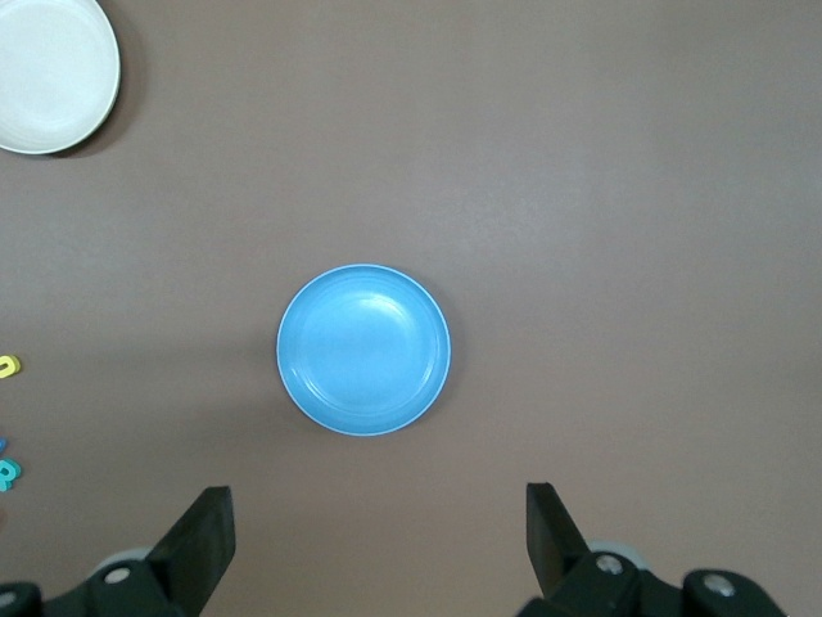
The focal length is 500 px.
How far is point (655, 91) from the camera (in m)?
0.561
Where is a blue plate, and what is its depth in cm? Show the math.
Location: (364, 341)
Opposite edges: (276, 350), (450, 350)
Apparent size = 450 - 276 = 174 px
Physical size ≈ 19.7 cm
Depth = focal length × physical size / apparent size = 500 × 19.7 / 174 = 56.6 cm
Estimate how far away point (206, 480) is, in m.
0.602
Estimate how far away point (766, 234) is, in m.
0.574
